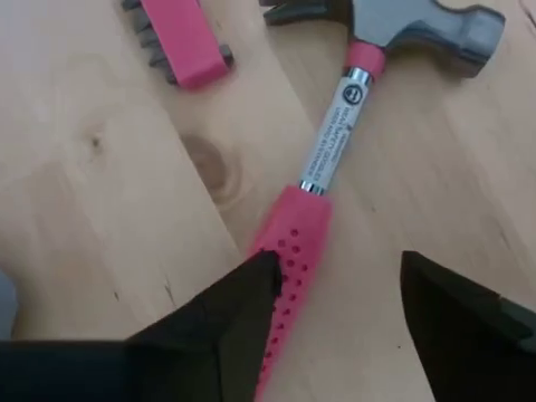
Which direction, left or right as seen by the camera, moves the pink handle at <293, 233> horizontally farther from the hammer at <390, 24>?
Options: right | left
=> left
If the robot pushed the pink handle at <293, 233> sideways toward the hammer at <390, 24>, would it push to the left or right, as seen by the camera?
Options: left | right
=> right
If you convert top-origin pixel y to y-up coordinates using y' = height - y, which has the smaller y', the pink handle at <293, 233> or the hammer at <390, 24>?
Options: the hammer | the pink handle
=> the pink handle
